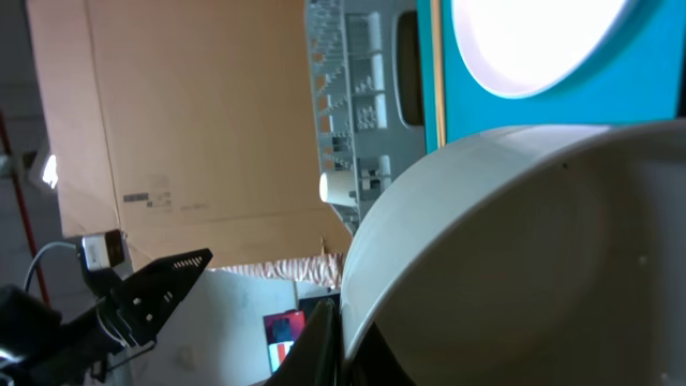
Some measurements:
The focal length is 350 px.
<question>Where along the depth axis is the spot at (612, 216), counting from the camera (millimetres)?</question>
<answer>Roughly 117 mm.</answer>
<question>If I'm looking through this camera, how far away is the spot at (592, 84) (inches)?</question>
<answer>Roughly 8.6 in from the viewpoint.</answer>
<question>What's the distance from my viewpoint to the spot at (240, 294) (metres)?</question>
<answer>It's roughly 3.313 m from the lens.</answer>
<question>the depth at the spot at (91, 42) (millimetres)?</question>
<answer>About 909 mm.</answer>
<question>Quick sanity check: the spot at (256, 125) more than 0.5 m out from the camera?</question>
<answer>Yep</answer>
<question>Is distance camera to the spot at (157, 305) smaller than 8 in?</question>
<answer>Nope</answer>
